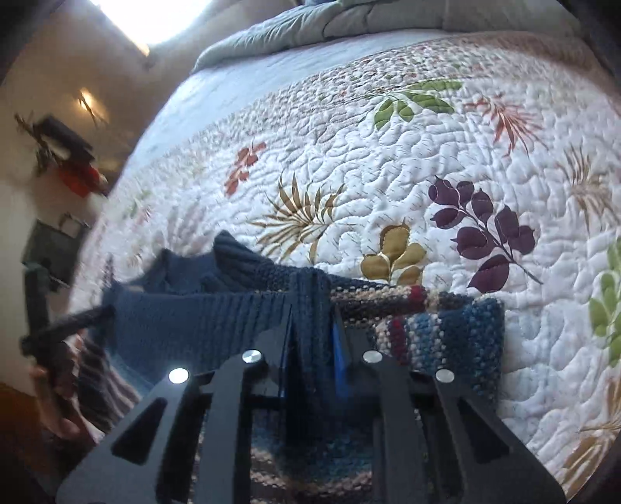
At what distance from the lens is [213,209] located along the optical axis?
274 millimetres

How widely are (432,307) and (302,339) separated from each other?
70 millimetres

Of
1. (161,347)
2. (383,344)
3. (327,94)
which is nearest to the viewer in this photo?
(383,344)

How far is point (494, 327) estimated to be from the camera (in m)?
0.09

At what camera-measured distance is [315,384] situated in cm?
9.4

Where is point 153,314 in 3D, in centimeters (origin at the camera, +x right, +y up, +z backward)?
(-14.9, -5.6, -18.2)

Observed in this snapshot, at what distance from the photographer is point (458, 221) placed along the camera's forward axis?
0.14m

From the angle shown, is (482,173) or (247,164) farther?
(247,164)

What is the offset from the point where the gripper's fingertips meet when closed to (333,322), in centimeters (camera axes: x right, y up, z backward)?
(0.9, 0.6, 2.3)

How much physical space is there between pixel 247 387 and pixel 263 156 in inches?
10.96

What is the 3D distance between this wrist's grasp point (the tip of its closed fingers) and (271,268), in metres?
0.06

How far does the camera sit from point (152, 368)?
16.1 centimetres

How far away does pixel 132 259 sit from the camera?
0.34 meters

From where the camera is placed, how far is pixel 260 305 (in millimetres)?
137

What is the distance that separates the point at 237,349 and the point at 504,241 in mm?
181

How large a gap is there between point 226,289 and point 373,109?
0.24m

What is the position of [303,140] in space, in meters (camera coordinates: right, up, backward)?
(-0.011, 0.137, -0.260)

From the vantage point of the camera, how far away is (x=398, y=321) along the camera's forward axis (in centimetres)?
11.2

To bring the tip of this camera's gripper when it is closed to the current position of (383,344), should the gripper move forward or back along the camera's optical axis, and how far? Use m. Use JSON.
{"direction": "back", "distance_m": 0.020}

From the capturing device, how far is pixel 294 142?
10.51 inches

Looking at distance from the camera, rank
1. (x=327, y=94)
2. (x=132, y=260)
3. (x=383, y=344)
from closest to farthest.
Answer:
(x=383, y=344) < (x=327, y=94) < (x=132, y=260)

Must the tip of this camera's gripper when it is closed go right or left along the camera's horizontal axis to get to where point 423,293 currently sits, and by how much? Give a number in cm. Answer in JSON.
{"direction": "right", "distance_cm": 5.9}

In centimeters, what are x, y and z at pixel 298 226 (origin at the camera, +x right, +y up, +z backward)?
(-1.2, 2.4, -19.9)

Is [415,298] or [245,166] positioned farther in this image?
[245,166]

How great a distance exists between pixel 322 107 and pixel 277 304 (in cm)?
27.2

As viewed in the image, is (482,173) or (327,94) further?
(327,94)

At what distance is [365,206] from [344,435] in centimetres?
15.4
